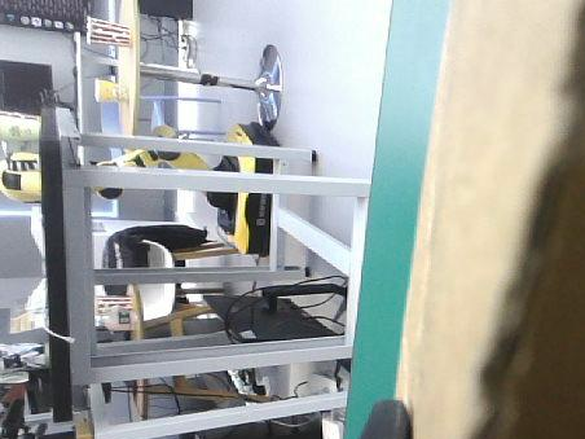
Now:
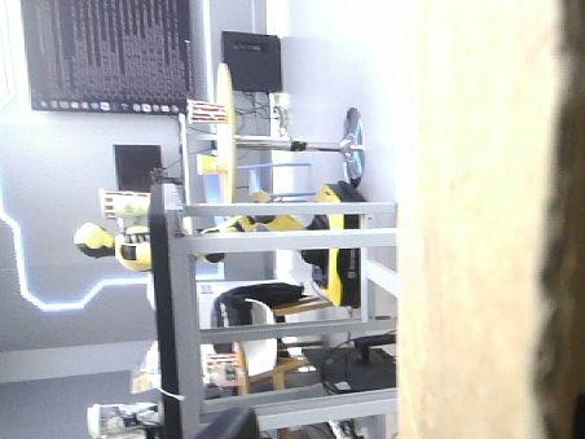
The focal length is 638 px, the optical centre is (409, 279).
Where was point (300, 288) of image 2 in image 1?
[204, 232]
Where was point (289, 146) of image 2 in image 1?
[198, 80]
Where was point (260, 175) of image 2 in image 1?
[164, 108]
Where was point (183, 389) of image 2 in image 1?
[73, 330]
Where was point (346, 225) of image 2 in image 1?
[257, 169]
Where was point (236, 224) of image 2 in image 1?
[136, 159]
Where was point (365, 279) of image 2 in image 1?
[276, 227]
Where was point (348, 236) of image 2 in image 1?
[260, 181]
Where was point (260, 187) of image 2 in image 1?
[164, 120]
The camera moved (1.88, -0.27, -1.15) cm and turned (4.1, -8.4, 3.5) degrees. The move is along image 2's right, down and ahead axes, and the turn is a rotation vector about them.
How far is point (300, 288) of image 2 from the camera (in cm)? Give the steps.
Match in image 1: (204, 232)
Lens distortion: small
With the camera's turn undone = (204, 232) rotated by (-4.1, 8.4, -3.5) degrees = (303, 288)
Parallax in x = 303 − 300 = 3 px, too small to triangulate
Estimated depth ≈ 404.4 cm
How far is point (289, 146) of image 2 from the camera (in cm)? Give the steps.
Match in image 1: (198, 80)
Lens distortion: small
With the camera's turn undone = (198, 80) rotated by (-4.1, 8.4, -3.5) degrees = (291, 145)
Parallax in x = 291 − 289 = 2 px, too small to triangulate
Estimated depth ≈ 352.4 cm
